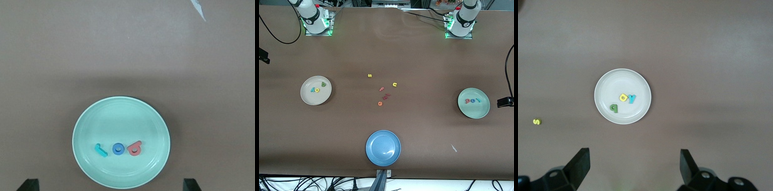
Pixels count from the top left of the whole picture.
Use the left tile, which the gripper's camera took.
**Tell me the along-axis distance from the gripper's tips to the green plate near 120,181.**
~34.5 centimetres

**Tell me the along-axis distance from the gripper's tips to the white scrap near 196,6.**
~31.8 centimetres

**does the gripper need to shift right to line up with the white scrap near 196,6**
Yes

